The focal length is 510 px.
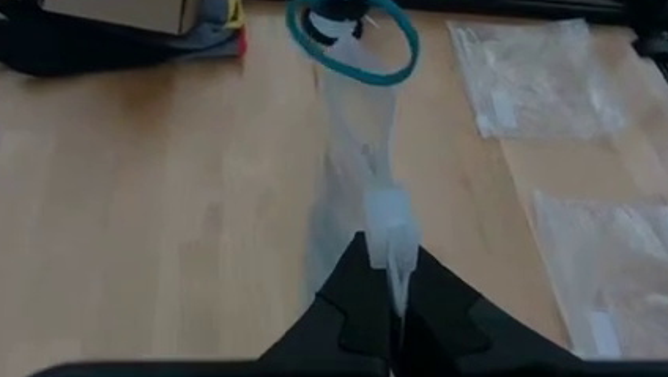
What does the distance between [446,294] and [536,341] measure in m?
0.016

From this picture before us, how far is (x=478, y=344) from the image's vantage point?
6.2 centimetres

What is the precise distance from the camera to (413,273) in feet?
0.280

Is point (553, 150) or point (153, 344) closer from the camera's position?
point (153, 344)

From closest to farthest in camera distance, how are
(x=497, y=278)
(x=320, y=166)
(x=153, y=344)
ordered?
(x=153, y=344), (x=497, y=278), (x=320, y=166)

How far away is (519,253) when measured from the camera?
1.379 ft

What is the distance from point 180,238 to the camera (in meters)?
0.378

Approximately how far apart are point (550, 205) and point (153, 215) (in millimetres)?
334

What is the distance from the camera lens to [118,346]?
0.332 meters

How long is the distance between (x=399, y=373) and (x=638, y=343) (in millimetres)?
391

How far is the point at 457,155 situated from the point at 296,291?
198mm

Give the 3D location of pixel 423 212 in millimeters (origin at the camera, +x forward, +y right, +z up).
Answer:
(426, 74, -19)

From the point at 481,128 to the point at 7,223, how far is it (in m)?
0.403

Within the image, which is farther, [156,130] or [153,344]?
[156,130]

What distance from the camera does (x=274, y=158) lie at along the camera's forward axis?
1.415 ft

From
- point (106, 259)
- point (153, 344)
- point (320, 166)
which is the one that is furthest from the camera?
point (320, 166)

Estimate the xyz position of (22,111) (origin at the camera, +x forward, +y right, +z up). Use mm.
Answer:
(414, -254, 63)

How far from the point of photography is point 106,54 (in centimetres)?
44.2

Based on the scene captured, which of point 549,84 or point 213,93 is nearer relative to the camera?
point 213,93

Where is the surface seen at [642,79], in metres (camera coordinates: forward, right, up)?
(0.575, 0.356, 0.126)

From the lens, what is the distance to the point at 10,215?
36.5cm

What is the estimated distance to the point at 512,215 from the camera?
0.439 metres

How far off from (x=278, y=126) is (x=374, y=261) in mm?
371
